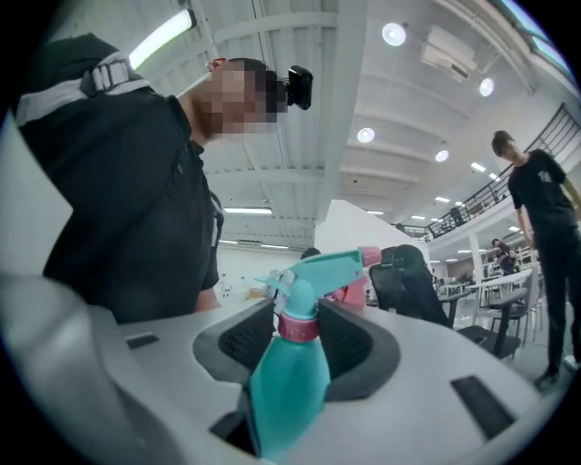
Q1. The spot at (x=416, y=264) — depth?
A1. 1.8 feet

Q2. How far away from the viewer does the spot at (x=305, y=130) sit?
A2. 4.9 feet

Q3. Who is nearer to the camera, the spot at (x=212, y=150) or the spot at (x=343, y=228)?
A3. the spot at (x=212, y=150)

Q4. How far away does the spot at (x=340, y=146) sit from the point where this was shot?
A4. 4.8 feet

